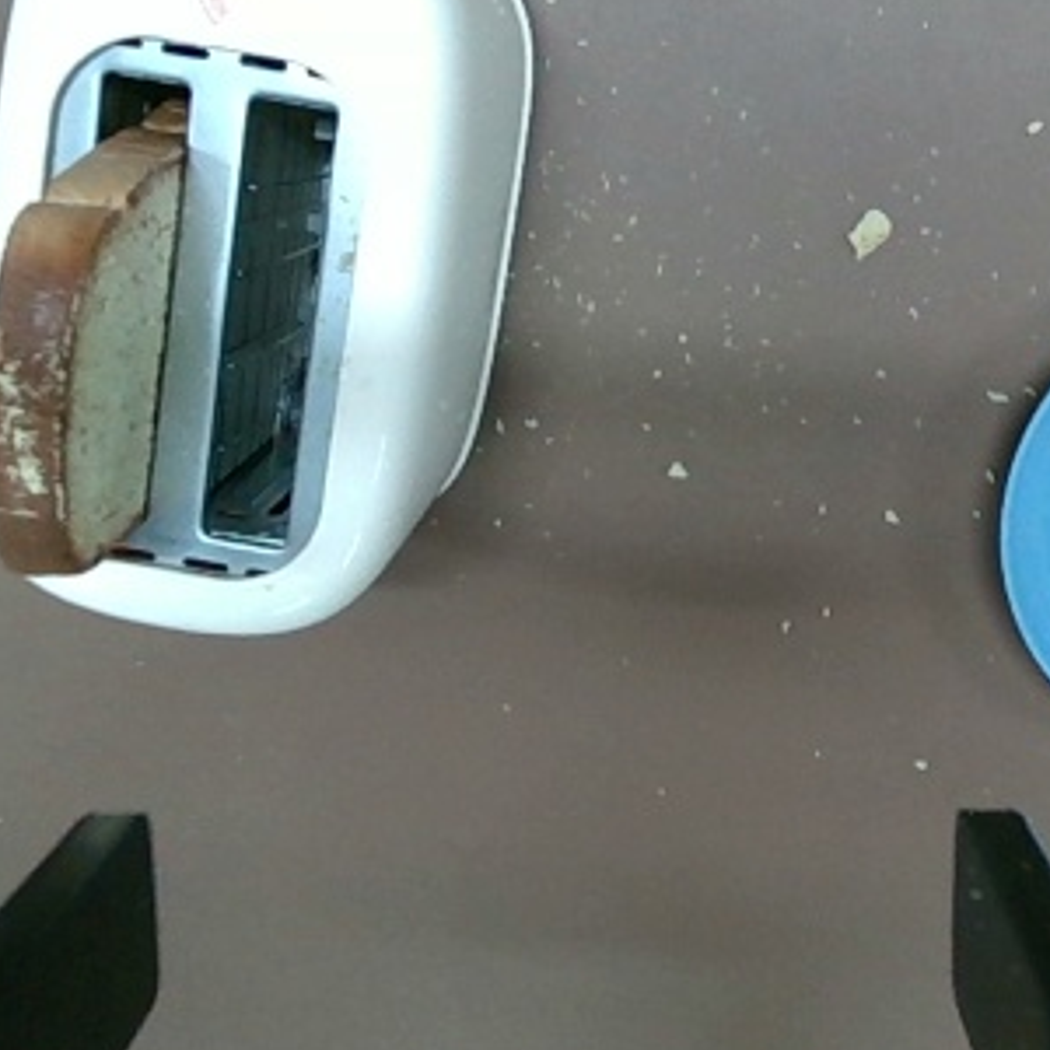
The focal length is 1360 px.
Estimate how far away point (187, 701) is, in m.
0.57
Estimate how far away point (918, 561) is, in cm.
55.3
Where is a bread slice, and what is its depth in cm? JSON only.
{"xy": [85, 274], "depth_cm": 31.5}
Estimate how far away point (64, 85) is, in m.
0.37
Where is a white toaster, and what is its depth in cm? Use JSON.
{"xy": [341, 40], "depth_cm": 36.5}
